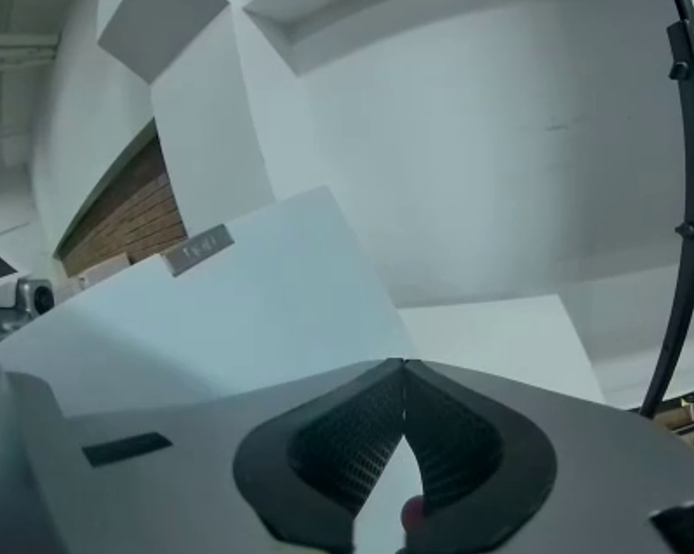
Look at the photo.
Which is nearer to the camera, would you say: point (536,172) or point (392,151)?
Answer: Point (536,172) is closer.
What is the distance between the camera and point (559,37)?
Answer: The depth is 27.2 cm.
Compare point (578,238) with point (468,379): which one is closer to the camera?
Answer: Should be point (468,379).
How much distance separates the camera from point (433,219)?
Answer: 58.7 cm from the camera.
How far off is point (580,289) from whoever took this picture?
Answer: It's roughly 49.3 cm from the lens.
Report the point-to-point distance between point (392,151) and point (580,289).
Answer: Looks like 58.4 cm.
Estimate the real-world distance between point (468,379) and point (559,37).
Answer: About 64.8 cm.
